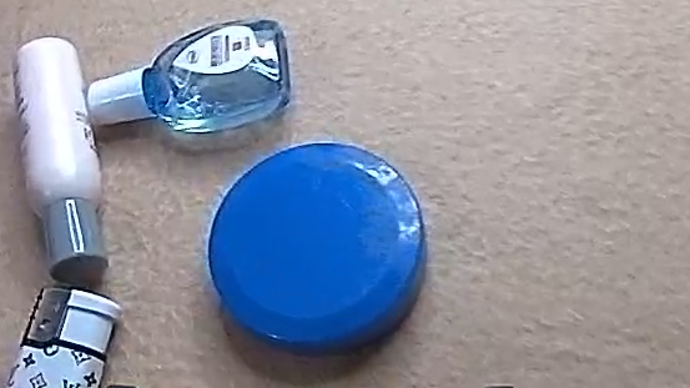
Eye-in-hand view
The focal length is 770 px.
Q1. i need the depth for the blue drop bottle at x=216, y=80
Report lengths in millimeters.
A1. Approximately 199 mm.

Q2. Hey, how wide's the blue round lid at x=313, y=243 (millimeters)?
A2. Best guess: 50 mm.

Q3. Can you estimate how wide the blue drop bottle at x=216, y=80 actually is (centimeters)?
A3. About 2.7 cm.

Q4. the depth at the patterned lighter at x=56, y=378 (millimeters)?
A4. Approximately 175 mm.

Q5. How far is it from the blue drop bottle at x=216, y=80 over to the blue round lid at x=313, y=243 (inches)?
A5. roughly 2.1 in

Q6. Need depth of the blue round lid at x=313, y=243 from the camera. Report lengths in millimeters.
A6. I'd estimate 175 mm.

